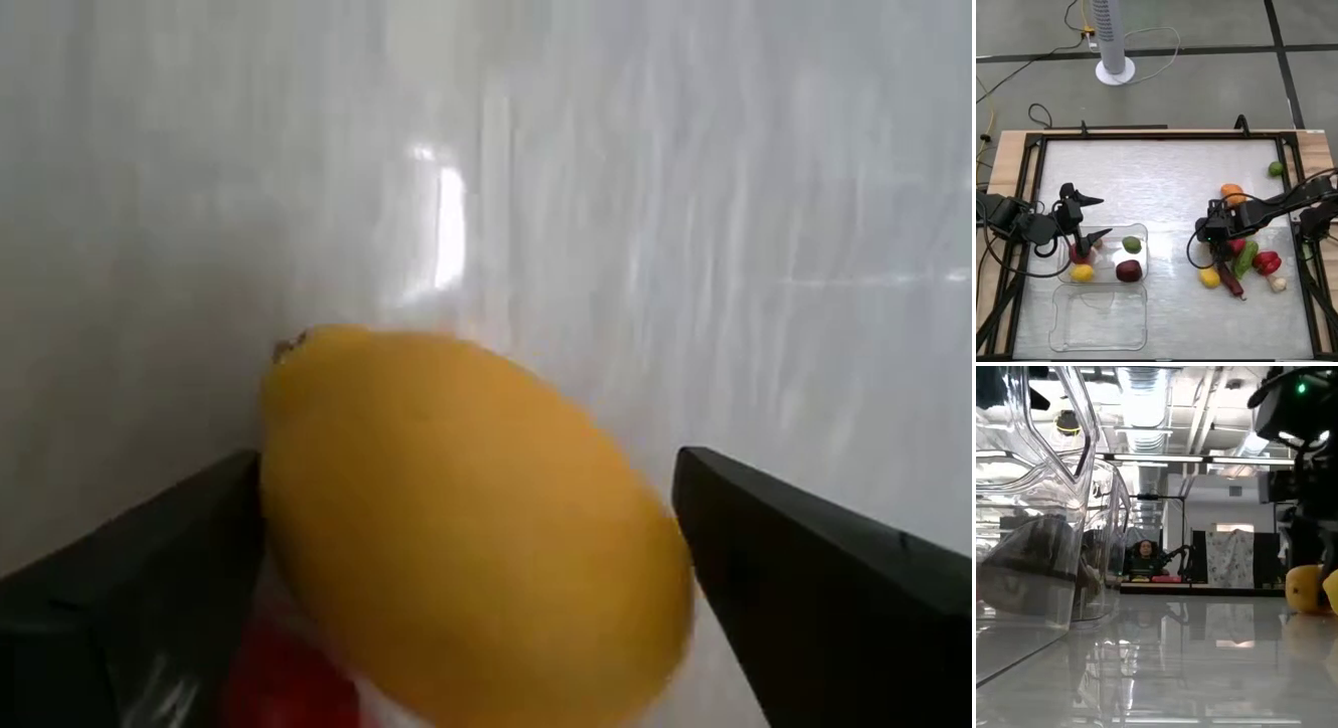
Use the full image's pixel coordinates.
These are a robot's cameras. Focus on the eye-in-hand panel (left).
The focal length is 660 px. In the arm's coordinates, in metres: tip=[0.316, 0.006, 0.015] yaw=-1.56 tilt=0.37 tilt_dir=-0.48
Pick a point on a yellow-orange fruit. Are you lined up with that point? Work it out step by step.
Yellow-orange fruit: pixel (467, 537)
Going straight down, the gripper lands at: (470, 478)
Gap right in the image ~ -0.008 m
Gap up in the image ~ -0.001 m
Image right, in the arm's axes = (cos(yaw), sin(yaw)) = (cos(-1.56), sin(-1.56)) = (0.011, -1.000)
Image up, in the arm's axes = (-sin(yaw), cos(yaw)) = (1.000, 0.011)
Move = gap right * image right + gap up * image up = -0.008 * (0.011, -1.000) + (-0.001) * (1.000, 0.011) = (-0.001, 0.008) m
New position = tip + move = (0.316, 0.006) + (-0.001, 0.008) = (0.315, 0.014) m
Length of the move = sqrt((-0.001)**2 + 0.008**2) = 0.008 m
Lined up (within 0.02 m)? 0.008 < 0.02, so yes
